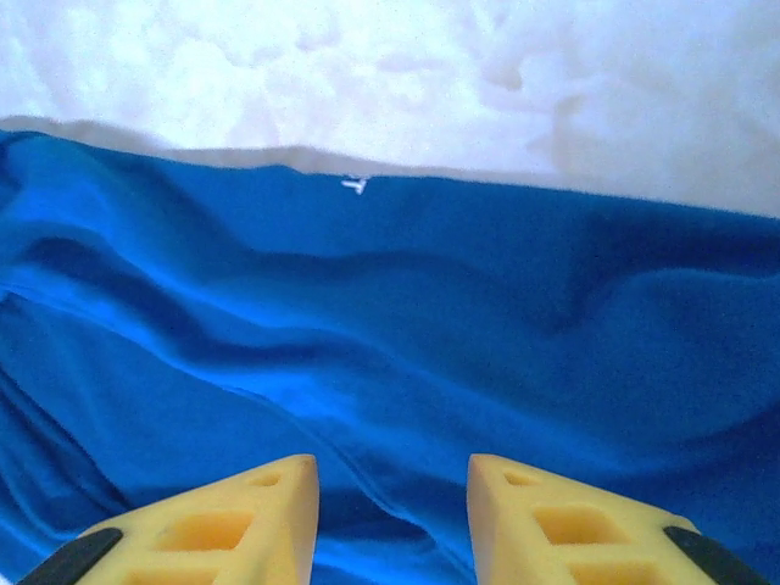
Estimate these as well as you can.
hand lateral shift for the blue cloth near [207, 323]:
left 0.069 meters
